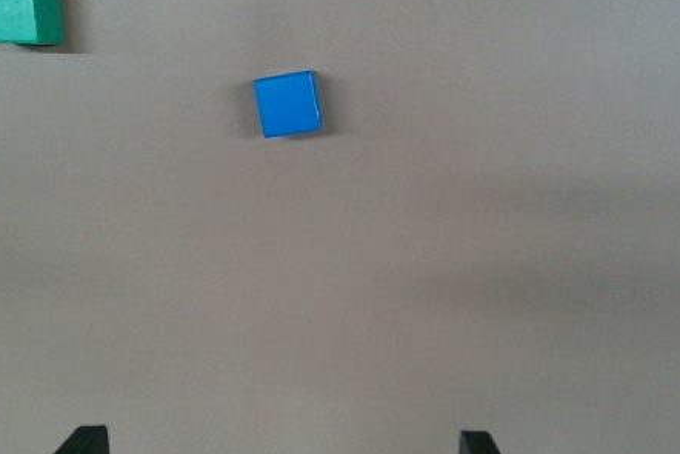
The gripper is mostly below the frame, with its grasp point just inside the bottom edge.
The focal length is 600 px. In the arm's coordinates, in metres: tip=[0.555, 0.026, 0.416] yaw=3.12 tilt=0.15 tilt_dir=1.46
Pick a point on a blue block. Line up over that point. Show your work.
Blue block: at (286, 97)
Where the gripper would land: (319, 175)
Error right in the picture ≈ -0.025 m
Error up in the picture ≈ 0.075 m
Picture right, in the arm's axes = (cos(yaw), sin(yaw)) = (cos(3.12), sin(3.12)) = (-1.000, 0.022)
Picture up, in the arm's axes = (-sin(yaw), cos(yaw)) = (-0.022, -1.000)
Move = error right × picture right + error up × picture up = -0.025 × (-1.000, 0.022) + 0.075 × (-0.022, -1.000) = (0.023, -0.076) m
Goal = tip + move = (0.555, 0.026) + (0.023, -0.076) = (0.578, -0.050) m
Length of the move = √(0.023² + (-0.076)²) = 0.079 m
Lined up before the move (within 0.02 m)? 0.079 ≥ 0.02, so no
